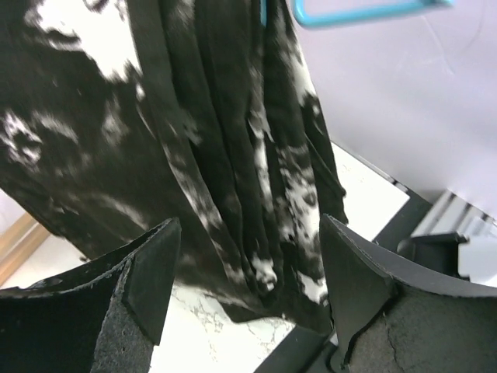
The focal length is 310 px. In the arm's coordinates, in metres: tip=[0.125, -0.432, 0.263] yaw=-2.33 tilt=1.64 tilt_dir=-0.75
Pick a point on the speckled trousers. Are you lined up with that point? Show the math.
Speckled trousers: pixel (149, 112)
Where the gripper would land if lowered vertically: (213, 361)
Offset right in the image ≈ -0.059 m
Offset up in the image ≈ 0.057 m
Image right, in the arm's axes = (cos(yaw), sin(yaw)) = (cos(-2.33), sin(-2.33)) = (-0.688, -0.725)
Image up, in the arm's axes = (-sin(yaw), cos(yaw)) = (0.725, -0.688)
Move = offset right × image right + offset up × image up = -0.059 × (-0.688, -0.725) + 0.057 × (0.725, -0.688) = (0.082, 0.004) m
New position = tip + move = (0.125, -0.432) + (0.082, 0.004) = (0.207, -0.428) m
Distance to move = √(0.082² + 0.004²) = 0.082 m
Lined up (within 0.02 m)? 0.082 ≥ 0.02, so no
